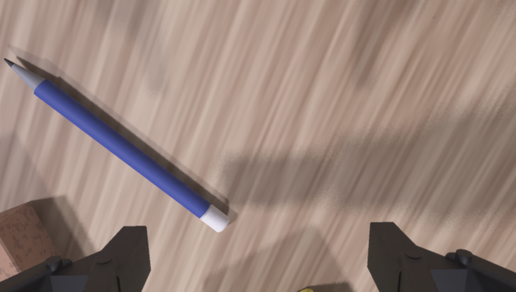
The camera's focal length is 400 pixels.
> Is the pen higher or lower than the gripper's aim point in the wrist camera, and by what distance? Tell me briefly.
Target offset 27 mm up.
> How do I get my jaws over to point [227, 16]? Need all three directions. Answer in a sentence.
Shift 13 mm left, 84 mm up and 51 mm forward.
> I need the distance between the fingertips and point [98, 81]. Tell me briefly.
About 104 mm straight-line.
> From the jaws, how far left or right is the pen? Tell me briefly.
Around 61 mm left.
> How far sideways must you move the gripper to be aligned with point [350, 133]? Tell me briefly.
44 mm right or so.
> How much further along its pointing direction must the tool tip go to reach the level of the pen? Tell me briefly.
Roughly 40 mm.
